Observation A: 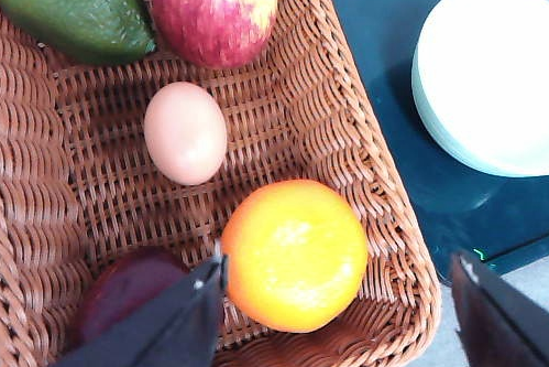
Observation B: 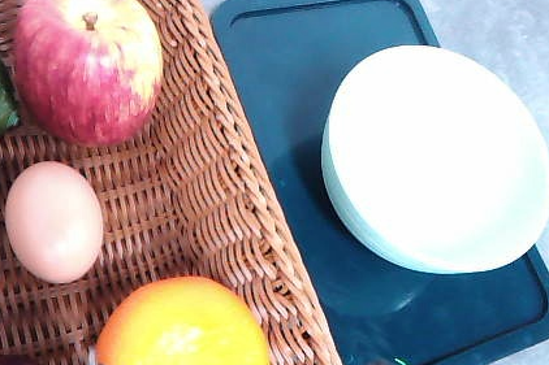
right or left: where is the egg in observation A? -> left
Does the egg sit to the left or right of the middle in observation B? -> left
